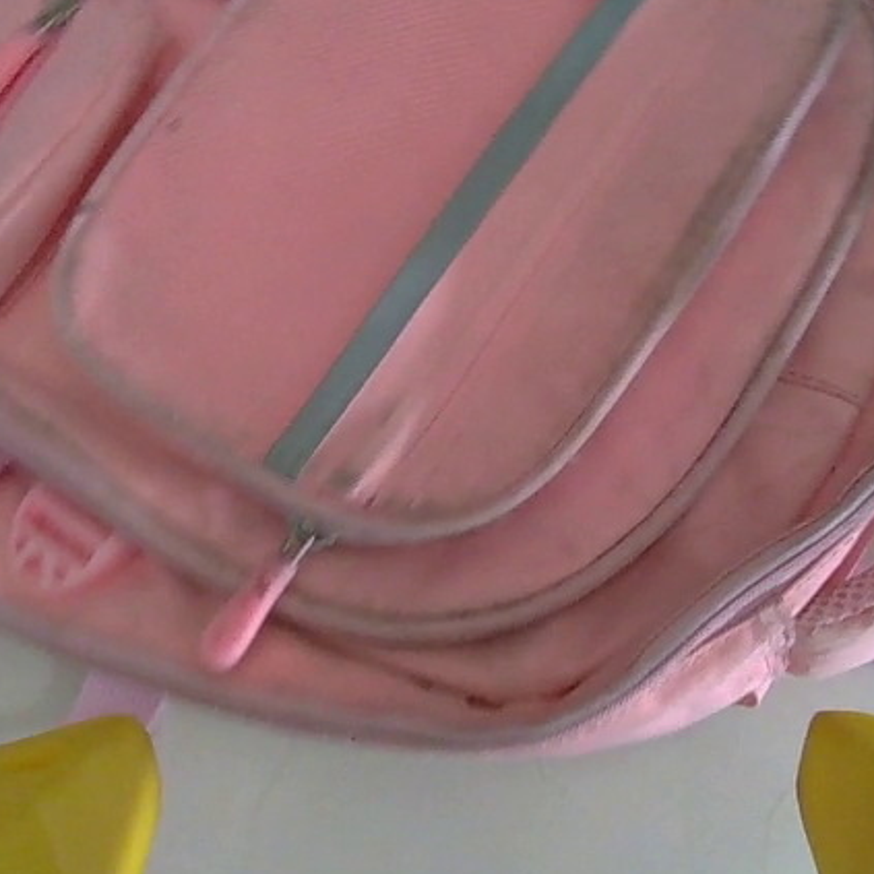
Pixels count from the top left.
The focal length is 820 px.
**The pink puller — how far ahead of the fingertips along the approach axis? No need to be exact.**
around 9 cm

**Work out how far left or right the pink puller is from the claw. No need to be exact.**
left by 5 cm

